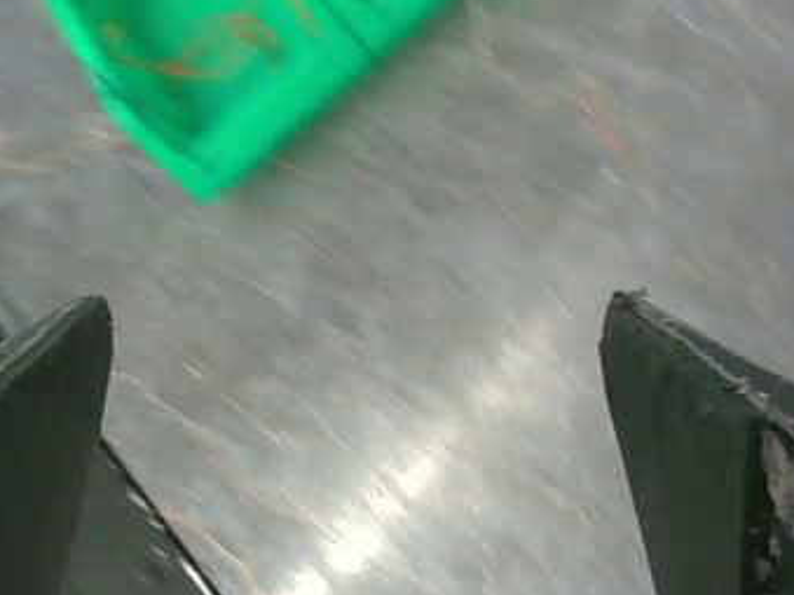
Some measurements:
**Question:** I want to know the distance between the gripper fingertips and the green tray @ (216, 17). I need it in m. A rough figure will do. Leave out the unit.
**Answer:** 0.44

